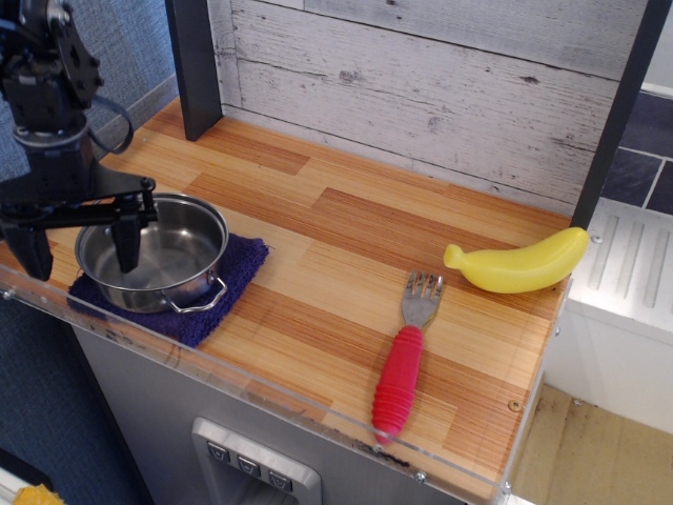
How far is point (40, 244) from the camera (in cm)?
41.3
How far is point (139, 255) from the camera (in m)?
0.42
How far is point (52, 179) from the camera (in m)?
0.37
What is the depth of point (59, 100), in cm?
33.6
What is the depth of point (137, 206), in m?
0.40
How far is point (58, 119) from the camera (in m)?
0.34
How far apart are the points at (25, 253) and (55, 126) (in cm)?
9.4
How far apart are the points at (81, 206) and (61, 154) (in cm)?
5.2
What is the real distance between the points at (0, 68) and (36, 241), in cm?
11.2
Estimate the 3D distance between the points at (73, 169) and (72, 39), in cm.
7.5
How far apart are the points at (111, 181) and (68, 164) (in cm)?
3.4
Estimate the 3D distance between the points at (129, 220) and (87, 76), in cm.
9.0
